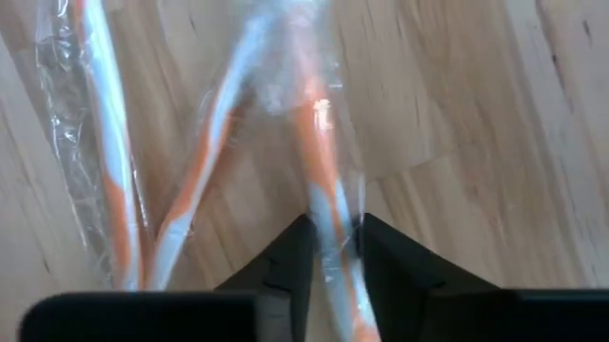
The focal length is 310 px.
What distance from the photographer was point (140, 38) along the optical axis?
0.325 ft

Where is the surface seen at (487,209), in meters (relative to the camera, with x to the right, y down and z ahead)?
(0.060, 0.013, 0.103)

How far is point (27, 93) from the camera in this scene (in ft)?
0.33

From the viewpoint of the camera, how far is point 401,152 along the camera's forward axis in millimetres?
102

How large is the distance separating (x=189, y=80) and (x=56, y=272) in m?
0.08

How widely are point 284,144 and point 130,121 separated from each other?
0.165ft

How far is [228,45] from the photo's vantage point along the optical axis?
0.10m

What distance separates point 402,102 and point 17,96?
0.13 meters

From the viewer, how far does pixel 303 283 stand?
8.2cm

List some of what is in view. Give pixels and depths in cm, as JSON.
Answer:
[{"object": "wrapped orange-and-white toothbrush", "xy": [324, 180], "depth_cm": 9.6}]

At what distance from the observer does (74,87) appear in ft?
0.33

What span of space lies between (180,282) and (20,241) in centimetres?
5.8

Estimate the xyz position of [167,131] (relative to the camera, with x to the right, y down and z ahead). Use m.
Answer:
(-0.046, -0.013, 0.098)

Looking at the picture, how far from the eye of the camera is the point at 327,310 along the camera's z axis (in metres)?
0.10

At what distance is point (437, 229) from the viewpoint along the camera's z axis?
104 millimetres
